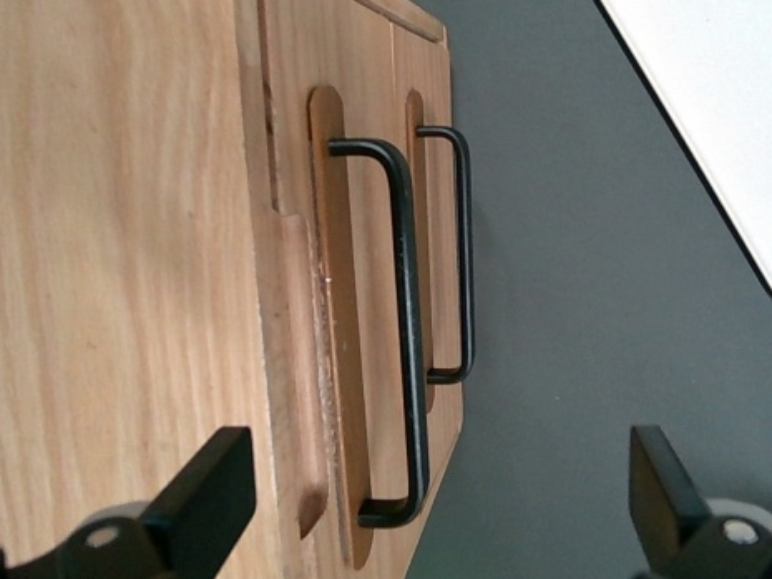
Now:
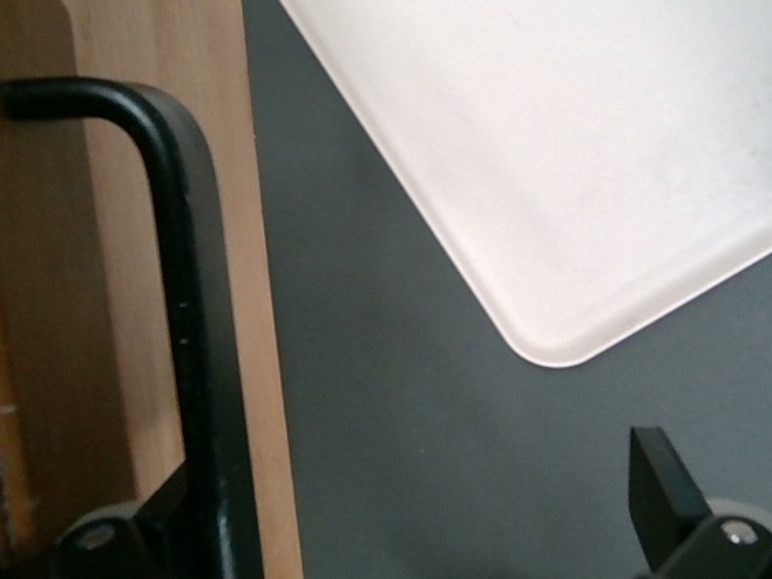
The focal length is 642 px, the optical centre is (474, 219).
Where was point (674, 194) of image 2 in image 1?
out of view
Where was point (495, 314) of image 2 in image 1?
[766, 277]
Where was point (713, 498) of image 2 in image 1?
out of view
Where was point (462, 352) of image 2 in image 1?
[735, 306]
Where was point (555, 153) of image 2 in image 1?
out of view
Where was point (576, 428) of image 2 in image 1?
out of view
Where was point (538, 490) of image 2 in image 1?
out of view
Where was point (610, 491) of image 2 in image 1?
out of view
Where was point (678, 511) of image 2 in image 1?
on the gripper
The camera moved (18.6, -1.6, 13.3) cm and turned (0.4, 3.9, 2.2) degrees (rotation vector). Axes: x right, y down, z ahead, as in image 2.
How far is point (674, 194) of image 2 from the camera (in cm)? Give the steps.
Same point in image 1: out of view, so can't triangulate
Estimated depth ~ 36.9 cm
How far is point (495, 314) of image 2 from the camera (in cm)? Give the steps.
Same point in image 1: (766, 277)
Lens distortion: small
With the camera's turn undone = (766, 277) rotated by (-0.4, -3.9, -2.2) degrees = (717, 270)
Disparity in x = 717 - 495 = 222 px
Pixels from centre = 717 - 474 = 243 px
Depth = (focal length * move right - pixels from centre * move ahead) / disparity = (642 * 18.6 - 243 * 13.3) / 222 = (11941.2 - 3231.9) / 222 = 8709.3 / 222 = 39.2 cm
